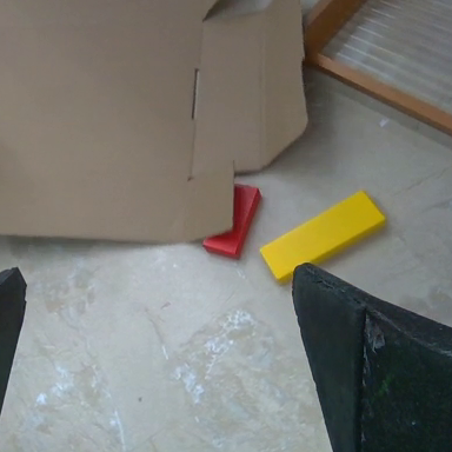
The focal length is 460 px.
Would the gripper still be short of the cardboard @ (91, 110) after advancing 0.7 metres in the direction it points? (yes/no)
no
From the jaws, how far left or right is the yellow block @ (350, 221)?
right by 0.139 metres
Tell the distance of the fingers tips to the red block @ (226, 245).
about 0.215 metres
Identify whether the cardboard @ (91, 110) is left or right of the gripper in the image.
left
